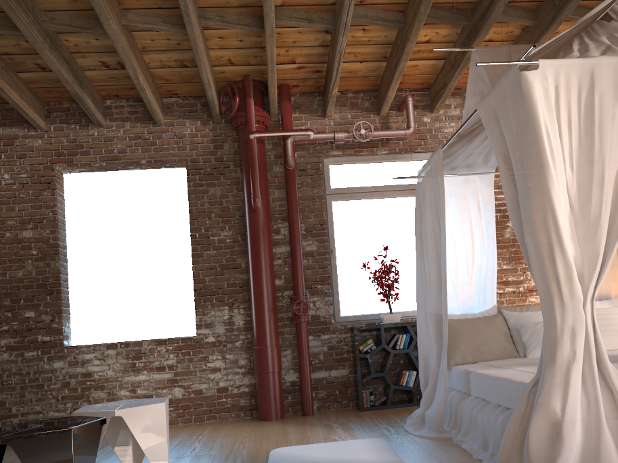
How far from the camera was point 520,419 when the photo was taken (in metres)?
2.88

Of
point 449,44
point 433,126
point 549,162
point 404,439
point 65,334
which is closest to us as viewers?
point 549,162

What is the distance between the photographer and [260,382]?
18.9ft

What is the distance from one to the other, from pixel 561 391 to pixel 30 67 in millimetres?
5254

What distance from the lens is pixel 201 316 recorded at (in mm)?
6135

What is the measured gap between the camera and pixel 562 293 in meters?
2.77

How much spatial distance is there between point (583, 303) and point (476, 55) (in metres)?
2.00

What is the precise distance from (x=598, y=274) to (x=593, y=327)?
269 mm

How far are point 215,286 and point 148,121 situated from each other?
1.85 meters

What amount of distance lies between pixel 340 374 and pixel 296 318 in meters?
0.80

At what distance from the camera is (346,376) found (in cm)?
609

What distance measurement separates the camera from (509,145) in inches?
124

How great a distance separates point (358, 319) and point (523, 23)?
320 centimetres

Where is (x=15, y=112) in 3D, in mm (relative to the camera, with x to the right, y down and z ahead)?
(-2966, -1188, 6391)

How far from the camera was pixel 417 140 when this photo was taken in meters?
6.54

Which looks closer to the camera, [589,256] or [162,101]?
[589,256]

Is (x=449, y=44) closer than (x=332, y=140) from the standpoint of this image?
Yes

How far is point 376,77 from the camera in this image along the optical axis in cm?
629

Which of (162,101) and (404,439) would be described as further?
(162,101)

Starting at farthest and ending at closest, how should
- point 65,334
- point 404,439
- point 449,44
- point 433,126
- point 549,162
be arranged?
point 433,126
point 65,334
point 449,44
point 404,439
point 549,162

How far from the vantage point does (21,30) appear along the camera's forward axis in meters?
4.62

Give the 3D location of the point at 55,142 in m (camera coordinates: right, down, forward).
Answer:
(-2.57, -0.89, 6.36)

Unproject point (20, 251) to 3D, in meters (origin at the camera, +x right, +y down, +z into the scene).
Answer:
(-2.86, 0.21, 6.16)
